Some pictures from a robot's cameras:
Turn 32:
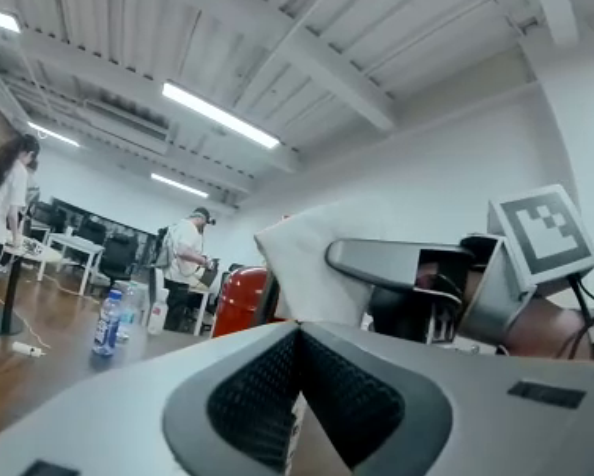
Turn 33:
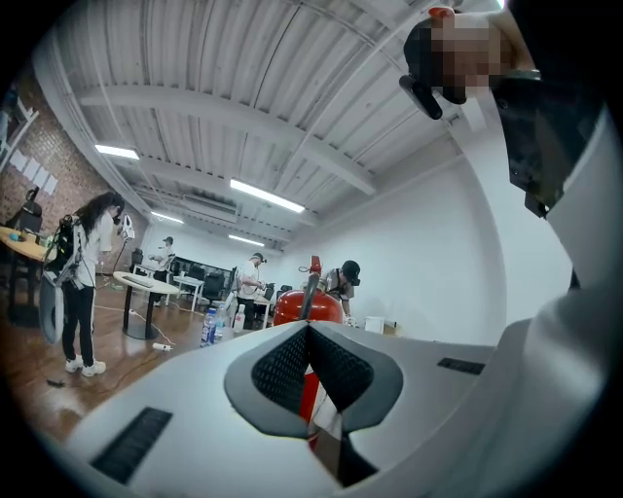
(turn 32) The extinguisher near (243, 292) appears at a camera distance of 0.24 m.
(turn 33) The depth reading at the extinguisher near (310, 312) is 0.20 m.
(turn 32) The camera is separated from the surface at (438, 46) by 1.39 m.
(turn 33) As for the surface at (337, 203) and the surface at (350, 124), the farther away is the surface at (337, 203).
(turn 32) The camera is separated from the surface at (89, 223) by 3.94 m.
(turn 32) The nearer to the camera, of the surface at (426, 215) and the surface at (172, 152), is the surface at (426, 215).
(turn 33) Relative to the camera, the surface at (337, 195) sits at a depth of 2.91 m.
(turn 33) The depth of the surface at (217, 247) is 4.60 m.
